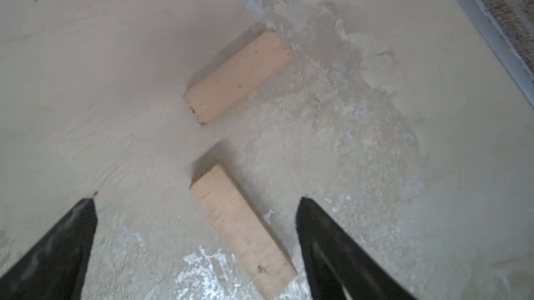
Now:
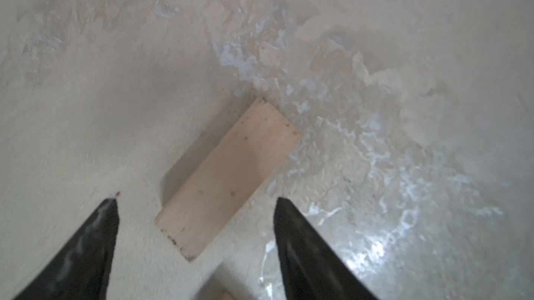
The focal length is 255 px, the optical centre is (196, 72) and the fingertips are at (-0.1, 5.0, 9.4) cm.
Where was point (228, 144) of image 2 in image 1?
[242, 54]
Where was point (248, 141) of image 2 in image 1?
[257, 54]
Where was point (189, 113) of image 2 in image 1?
[217, 35]
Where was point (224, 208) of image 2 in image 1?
[232, 94]
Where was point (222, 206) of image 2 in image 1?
[231, 93]
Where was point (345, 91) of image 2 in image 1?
[326, 42]
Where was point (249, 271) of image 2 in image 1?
[238, 149]
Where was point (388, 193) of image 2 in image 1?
[343, 113]
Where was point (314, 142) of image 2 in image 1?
[300, 71]
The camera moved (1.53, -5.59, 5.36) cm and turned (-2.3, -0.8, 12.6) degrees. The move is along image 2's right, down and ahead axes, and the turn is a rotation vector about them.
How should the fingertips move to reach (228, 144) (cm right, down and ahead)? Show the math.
In image 1: (242, 54)
Lens distortion: small
Corrected for the turn = (242, 54) rotated by (2.3, 0.8, -12.6) degrees = (240, 34)
Parallax in y = 34 − 144 = -110 px
Pixels from centre = 34 − 72 = -38 px
Depth = (focal length × move down − pixels from centre × move ahead) / parallax = (255 × (-5.59) − (-38) × 5.36) / (-110) = (-1425.45 − (-203.68)) / (-110) = -1221.77 / (-110) = 11.1 cm
Right of the camera ≈ 1.4 cm
Down from the camera ≈ 3.0 cm
From the fingertips = (right, down, depth) − fingertips = (1.4, 3.0, 11.1) − (-0.1, 5.0, 9.4) = (1.5, -2.0, 1.7) cm
Would closing now pinch that exact spot? no
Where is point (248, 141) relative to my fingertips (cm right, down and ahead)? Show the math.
In image 1: (257, 54)
Lens distortion: small
Corrected for the turn = (257, 54) rotated by (2.3, 0.8, -12.6) degrees = (254, 30)
Parallax in y = 30 − 141 = -111 px
Pixels from centre = 30 − 72 = -42 px
Depth = (focal length × move down − pixels from centre × move ahead) / parallax = (255 × (-5.59) − (-42) × 5.36) / (-111) = (-1425.45 − (-225.12)) / (-111) = -1200.33 / (-111) = 10.8 cm
Right of the camera ≈ 2.2 cm
Down from the camera ≈ 2.7 cm
From the fingertips = (right, down, depth) − fingertips = (2.2, 2.7, 10.8) − (-0.1, 5.0, 9.4) = (2.3, -2.3, 1.4) cm
Would closing now pinch that exact spot? no
